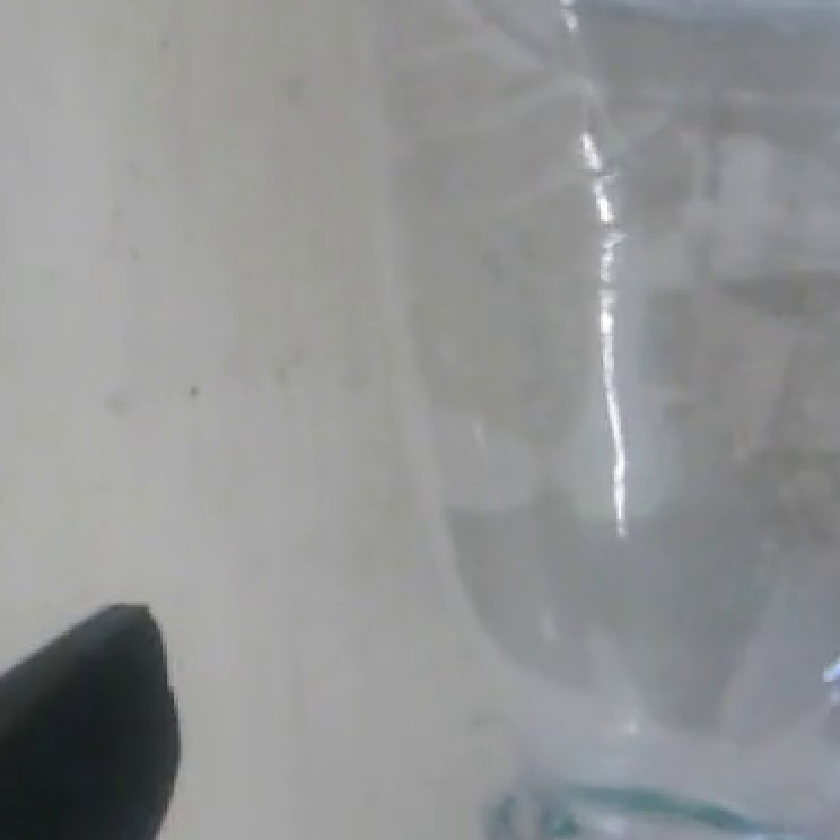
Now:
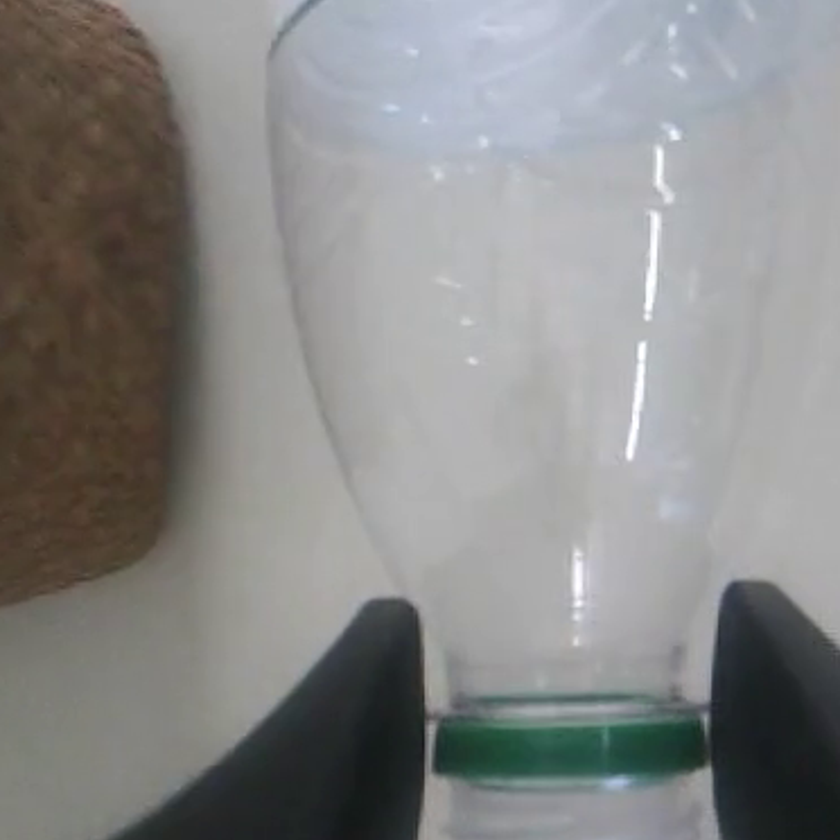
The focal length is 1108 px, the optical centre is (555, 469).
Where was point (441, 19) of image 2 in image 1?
out of view
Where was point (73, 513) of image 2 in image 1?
out of view
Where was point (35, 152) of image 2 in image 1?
out of view
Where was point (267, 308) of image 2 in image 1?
out of view
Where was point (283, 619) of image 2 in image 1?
out of view
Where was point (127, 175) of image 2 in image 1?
out of view
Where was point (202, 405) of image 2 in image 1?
out of view
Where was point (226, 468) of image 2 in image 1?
out of view
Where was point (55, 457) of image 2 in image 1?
out of view
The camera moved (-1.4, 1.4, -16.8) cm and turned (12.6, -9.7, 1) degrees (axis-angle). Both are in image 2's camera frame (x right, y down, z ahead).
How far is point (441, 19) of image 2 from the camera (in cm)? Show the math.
Match in image 1: out of view, so can't triangulate
Estimated depth ≈ 32.1 cm
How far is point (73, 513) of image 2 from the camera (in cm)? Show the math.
Match in image 1: out of view, so can't triangulate
Estimated depth ≈ 32.2 cm
